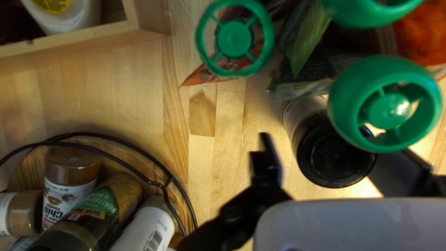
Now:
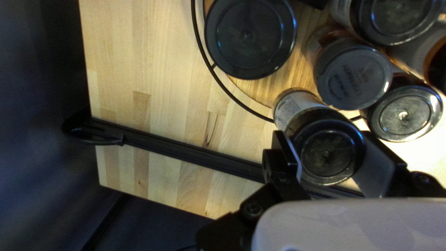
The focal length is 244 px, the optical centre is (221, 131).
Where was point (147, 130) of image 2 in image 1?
out of view
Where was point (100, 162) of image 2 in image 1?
out of view
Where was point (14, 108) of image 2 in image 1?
out of view
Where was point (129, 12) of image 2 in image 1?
out of view
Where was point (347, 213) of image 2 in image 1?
on the gripper
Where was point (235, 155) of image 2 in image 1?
out of view
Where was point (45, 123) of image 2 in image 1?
out of view
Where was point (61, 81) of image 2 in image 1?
out of view
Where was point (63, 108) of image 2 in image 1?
out of view
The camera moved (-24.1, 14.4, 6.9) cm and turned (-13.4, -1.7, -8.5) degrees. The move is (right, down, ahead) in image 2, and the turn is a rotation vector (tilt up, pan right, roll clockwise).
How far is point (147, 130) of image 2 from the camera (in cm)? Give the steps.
In image 1: out of view, so can't triangulate
Estimated depth ≈ 38.9 cm
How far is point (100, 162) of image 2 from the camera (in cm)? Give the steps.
In image 1: out of view, so can't triangulate
Estimated depth ≈ 44.9 cm
